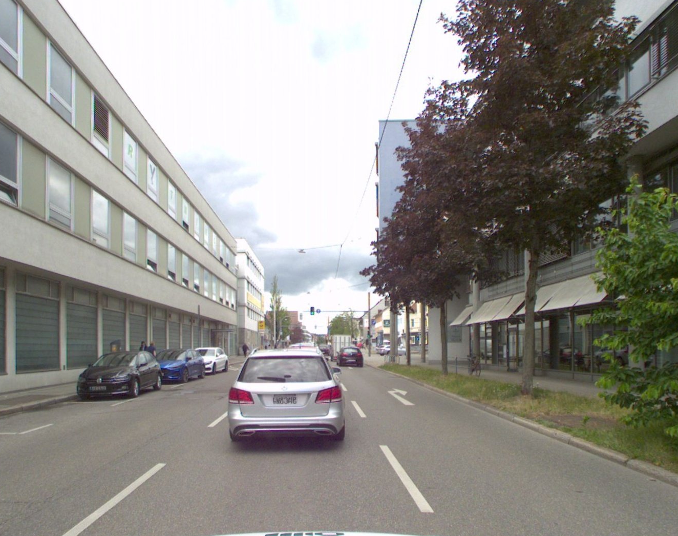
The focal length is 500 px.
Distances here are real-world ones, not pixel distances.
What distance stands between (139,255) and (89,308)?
5.06m

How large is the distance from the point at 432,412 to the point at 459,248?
31.8ft

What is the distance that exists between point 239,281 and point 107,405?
5150cm

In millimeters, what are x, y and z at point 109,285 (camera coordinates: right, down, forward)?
(-10080, 764, 20942)

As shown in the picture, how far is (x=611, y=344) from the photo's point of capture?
697cm

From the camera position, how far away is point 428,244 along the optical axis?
21527mm

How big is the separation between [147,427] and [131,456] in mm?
2691

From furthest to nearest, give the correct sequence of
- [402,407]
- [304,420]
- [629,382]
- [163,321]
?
1. [163,321]
2. [402,407]
3. [629,382]
4. [304,420]

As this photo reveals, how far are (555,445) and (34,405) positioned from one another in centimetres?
1223

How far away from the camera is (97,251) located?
1999cm

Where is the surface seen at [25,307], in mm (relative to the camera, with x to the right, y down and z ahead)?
(-10836, 1328, 16179)

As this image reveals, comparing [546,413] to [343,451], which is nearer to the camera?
[343,451]

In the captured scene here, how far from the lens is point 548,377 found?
21.4m

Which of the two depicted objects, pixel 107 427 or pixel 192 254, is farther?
pixel 192 254

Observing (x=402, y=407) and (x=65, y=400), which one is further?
(x=65, y=400)

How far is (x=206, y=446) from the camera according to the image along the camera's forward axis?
23.4ft

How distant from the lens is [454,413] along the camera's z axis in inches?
444

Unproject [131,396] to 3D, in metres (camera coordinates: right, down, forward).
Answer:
(-6.39, 3.86, 14.27)

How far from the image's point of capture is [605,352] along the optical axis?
7.11 metres

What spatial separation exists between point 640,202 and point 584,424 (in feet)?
12.2

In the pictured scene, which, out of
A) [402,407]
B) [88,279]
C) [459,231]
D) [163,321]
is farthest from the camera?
[163,321]

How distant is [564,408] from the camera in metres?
10.7

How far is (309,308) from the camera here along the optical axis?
2410 inches
